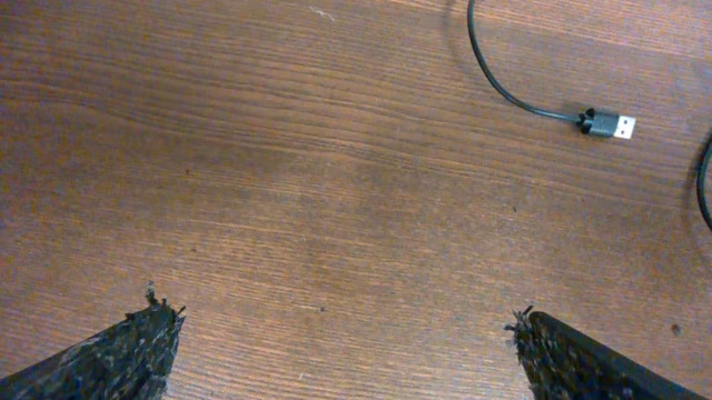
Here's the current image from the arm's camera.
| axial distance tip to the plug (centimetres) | 14 |
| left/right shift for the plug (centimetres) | right 14 |
